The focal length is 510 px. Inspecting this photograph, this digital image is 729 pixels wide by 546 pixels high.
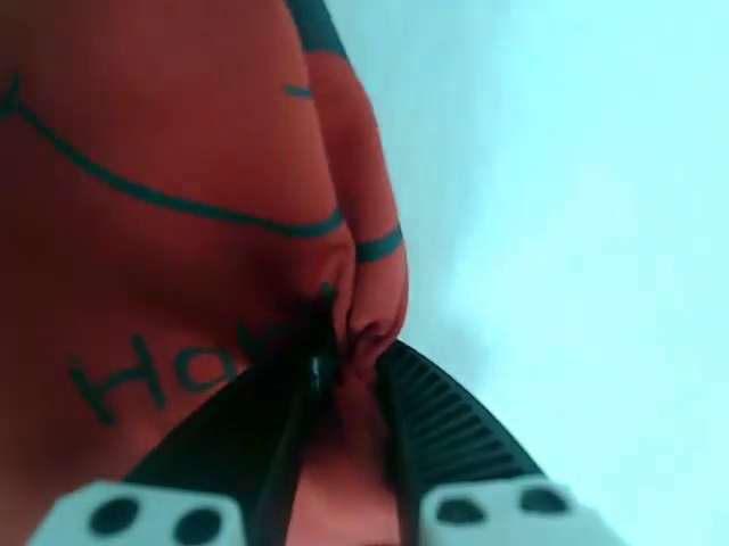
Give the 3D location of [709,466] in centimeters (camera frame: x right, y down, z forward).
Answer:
(9.5, 5.5, 14.6)

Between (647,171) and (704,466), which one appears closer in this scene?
(647,171)

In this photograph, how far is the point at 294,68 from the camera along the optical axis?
102mm

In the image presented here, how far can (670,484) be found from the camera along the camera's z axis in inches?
5.85

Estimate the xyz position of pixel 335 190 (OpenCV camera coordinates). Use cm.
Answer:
(-0.9, -1.8, 11.2)

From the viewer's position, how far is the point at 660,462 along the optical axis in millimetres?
146

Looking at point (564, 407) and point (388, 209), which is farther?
point (564, 407)

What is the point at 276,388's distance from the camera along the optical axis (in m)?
0.107

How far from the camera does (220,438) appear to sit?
0.092m

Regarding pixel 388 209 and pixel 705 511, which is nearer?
pixel 388 209

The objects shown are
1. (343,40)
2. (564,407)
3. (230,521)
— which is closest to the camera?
(230,521)

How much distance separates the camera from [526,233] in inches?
4.59

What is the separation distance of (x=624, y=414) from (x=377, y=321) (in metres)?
0.074

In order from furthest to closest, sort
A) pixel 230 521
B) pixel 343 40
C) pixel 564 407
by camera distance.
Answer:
pixel 564 407 > pixel 343 40 > pixel 230 521

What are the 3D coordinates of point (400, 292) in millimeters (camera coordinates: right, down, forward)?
(6, 5, 118)

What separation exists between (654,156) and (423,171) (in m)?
0.050

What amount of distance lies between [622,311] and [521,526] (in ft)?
0.238

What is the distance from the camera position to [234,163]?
109 mm

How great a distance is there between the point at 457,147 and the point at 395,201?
17mm

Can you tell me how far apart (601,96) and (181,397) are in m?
0.122

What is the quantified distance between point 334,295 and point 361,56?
0.170ft

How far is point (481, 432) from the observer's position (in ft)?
0.310

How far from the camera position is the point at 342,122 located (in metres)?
0.106
